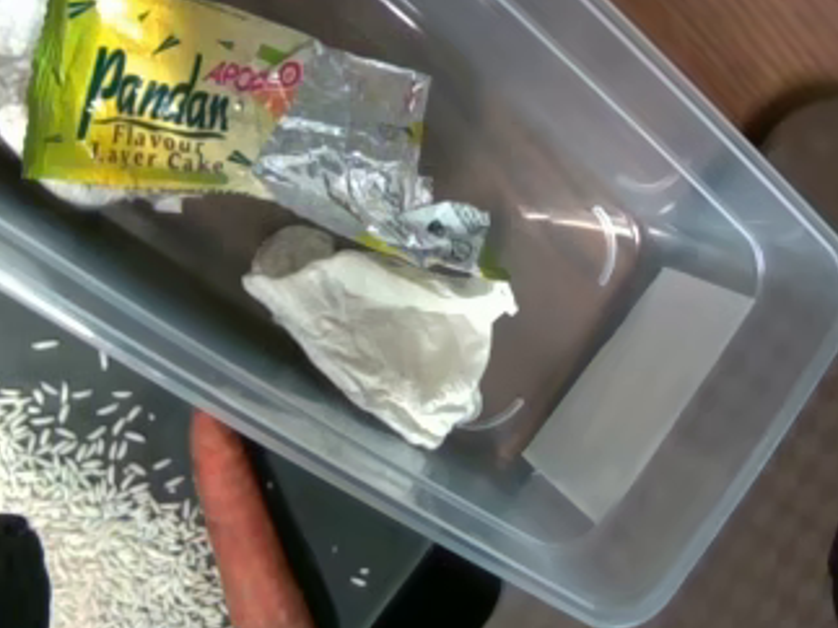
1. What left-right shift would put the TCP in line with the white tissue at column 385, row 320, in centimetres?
Left by 1.5 centimetres
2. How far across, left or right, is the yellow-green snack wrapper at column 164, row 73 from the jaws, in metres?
Left by 0.071 metres
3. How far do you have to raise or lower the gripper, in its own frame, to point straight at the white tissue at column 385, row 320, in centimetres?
Down by 6.0 centimetres
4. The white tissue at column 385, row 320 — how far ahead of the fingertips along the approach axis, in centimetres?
15.6 centimetres
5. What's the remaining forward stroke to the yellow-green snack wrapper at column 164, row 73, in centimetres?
15.1 centimetres
